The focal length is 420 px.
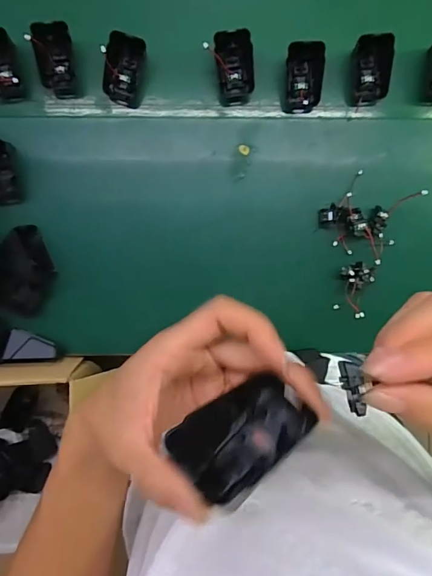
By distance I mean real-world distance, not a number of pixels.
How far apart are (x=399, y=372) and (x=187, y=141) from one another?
0.429 m

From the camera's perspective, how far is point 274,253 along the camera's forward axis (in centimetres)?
52.3

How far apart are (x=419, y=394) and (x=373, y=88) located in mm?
461

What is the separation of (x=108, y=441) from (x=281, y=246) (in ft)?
1.175

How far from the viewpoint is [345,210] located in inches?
20.31

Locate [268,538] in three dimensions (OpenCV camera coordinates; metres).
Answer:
(0.030, 0.144, 0.241)

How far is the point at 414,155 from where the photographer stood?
0.518 meters

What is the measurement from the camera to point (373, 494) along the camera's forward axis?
254 mm

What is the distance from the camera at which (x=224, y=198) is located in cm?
52.4

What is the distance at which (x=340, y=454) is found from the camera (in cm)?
28.1

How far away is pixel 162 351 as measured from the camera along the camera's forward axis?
0.220 metres

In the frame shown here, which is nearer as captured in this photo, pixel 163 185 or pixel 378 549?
pixel 378 549

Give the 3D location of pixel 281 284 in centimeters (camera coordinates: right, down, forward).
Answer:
(8.0, -0.4, 51.6)

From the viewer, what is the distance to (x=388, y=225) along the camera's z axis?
52.1 centimetres

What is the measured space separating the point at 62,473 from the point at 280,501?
141 mm

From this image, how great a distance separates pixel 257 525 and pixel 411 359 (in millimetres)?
149

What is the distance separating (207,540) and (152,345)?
0.424 ft

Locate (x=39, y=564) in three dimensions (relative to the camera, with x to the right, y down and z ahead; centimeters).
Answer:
(-11.7, 18.3, 27.7)

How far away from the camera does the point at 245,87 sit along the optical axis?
1.686 ft

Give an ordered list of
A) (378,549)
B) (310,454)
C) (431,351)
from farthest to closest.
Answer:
(310,454) > (378,549) > (431,351)

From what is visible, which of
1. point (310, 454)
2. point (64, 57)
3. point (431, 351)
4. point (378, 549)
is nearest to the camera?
point (431, 351)

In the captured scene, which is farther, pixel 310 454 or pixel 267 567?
pixel 310 454
